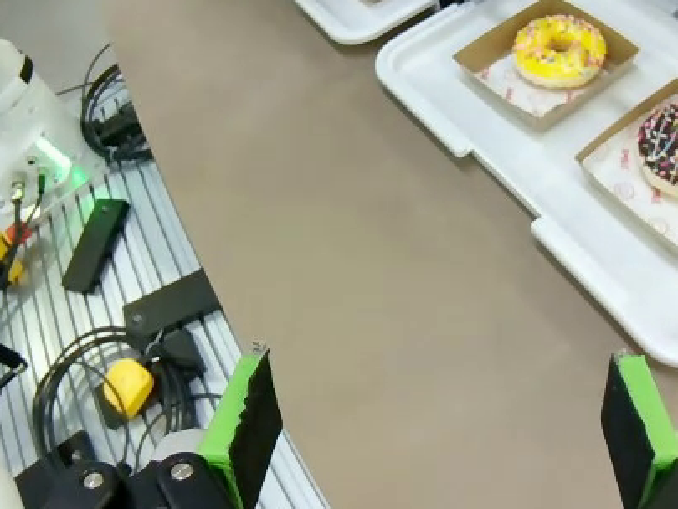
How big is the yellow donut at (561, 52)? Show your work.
True span ≈ 9.1 cm
Edges: (514, 51), (605, 51)
Span in the image = 605 − 514 = 91 px
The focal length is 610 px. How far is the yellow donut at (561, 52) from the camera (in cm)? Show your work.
Distance from the camera = focal length × true span / span in the image = 610 × 9.1 / 91 = 61.0 cm
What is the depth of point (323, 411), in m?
0.461
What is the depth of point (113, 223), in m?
0.805
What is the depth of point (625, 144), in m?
0.510
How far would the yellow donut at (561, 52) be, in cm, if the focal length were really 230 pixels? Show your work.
Distance from the camera = focal length × true span / span in the image = 230 × 9.1 / 91 = 23.0 cm
